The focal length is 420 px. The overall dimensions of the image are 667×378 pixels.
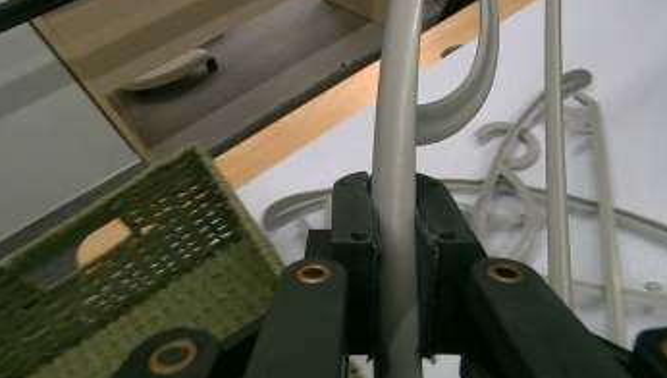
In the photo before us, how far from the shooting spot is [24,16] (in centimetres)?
84.1

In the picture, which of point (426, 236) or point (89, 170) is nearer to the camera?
point (426, 236)

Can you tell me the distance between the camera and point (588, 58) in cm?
47.9

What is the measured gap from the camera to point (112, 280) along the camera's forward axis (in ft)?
1.20

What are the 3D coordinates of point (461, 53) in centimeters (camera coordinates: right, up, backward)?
(16.9, 17.9, -54.1)

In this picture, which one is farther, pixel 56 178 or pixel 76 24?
pixel 56 178

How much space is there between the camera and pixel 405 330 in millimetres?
83

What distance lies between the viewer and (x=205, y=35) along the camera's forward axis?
1.40 m

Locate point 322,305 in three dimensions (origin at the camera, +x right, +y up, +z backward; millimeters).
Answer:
(-2, -18, -64)

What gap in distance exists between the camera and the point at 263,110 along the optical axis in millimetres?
1605

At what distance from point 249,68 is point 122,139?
2.207 feet

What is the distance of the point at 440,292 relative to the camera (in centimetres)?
7.9

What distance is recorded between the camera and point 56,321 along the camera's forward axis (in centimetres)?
35.5

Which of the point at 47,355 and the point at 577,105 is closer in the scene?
the point at 47,355

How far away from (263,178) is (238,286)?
0.444 ft

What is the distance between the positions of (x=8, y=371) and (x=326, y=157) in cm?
34.4

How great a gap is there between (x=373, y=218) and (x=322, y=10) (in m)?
2.15

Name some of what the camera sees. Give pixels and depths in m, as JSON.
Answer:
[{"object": "basket", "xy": [126, 270], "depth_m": 0.368}]
